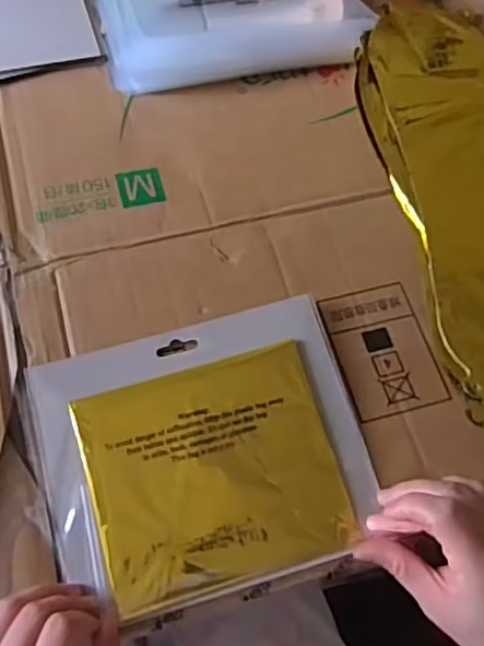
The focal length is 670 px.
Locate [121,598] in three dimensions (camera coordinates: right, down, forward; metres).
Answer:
(-0.071, 0.159, 0.394)

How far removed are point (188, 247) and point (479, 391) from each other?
8.80 inches

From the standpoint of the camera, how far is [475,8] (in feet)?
2.082

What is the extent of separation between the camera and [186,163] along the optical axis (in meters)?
0.524

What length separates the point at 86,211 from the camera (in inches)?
19.43

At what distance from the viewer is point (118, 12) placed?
563 mm

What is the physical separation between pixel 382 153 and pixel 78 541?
0.366m

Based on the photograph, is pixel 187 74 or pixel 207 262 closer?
pixel 207 262

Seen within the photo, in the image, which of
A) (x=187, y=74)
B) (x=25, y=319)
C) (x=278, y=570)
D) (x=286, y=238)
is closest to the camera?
(x=278, y=570)

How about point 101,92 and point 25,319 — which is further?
point 101,92

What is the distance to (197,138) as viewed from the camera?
21.13 inches

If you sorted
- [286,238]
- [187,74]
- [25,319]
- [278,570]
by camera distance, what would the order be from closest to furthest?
[278,570], [25,319], [286,238], [187,74]

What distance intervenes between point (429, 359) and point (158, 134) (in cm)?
27.1

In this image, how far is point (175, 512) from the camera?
0.411m

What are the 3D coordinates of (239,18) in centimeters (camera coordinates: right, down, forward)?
(-0.3, -26.7, 57.6)

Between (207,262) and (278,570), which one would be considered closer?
(278,570)

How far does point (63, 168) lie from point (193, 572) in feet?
1.006

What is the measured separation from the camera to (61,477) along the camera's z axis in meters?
0.413

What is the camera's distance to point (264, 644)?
0.486 meters

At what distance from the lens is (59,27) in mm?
565

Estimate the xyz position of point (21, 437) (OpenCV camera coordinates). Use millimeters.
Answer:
(-142, 72, 424)

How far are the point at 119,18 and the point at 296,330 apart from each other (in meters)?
0.319

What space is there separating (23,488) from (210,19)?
411 millimetres
